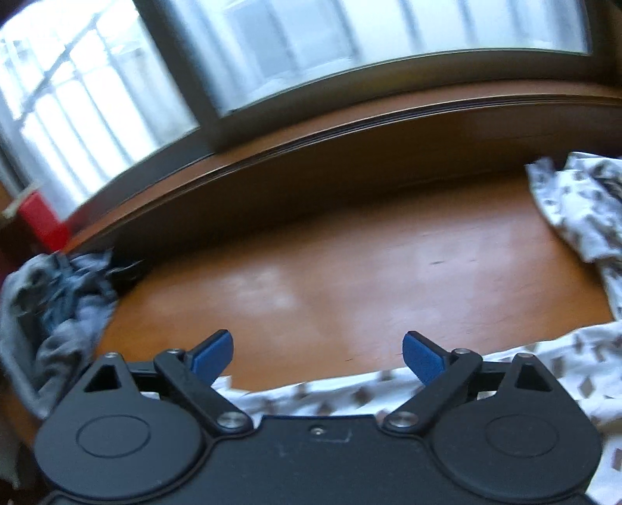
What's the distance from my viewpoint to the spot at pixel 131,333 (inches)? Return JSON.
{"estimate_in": 12.6}
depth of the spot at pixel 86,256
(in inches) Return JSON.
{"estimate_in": 16.5}
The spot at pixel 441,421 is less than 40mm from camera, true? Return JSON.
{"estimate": false}
